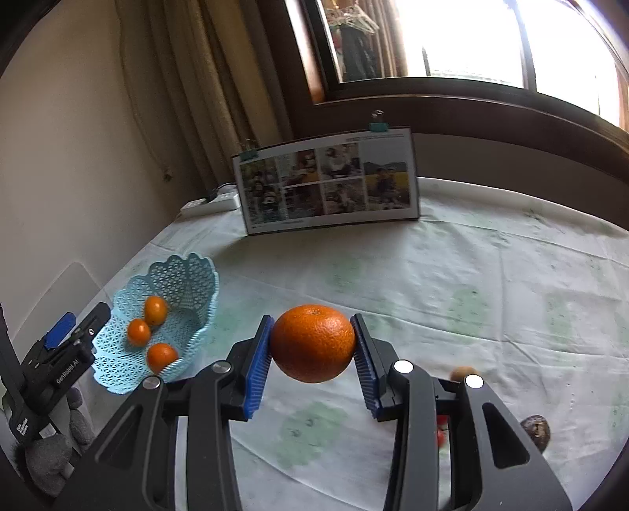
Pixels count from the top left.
**which one is more distant point (423, 386) or point (462, 280)**
point (462, 280)

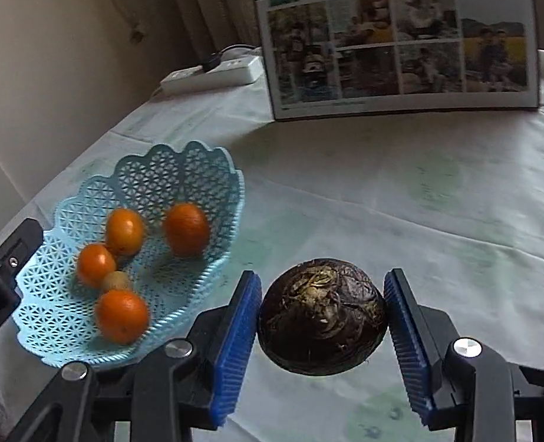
**which one is more distant point (256, 78) or point (131, 47)**
point (131, 47)

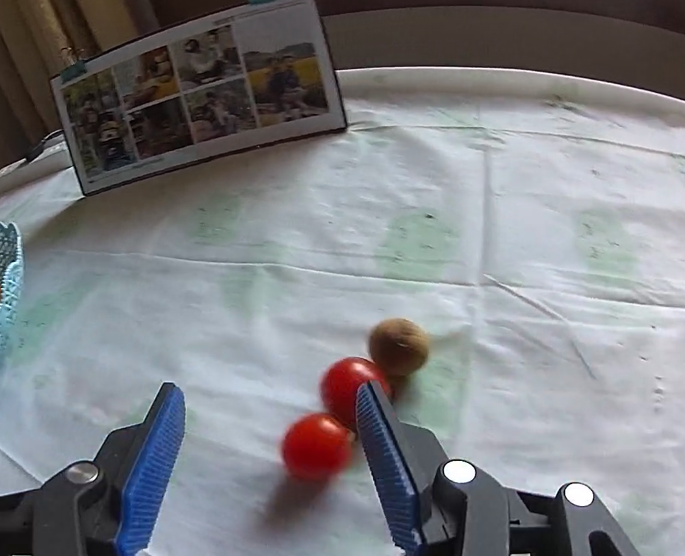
**which one is more distant point (348, 155) or point (506, 386)**
point (348, 155)

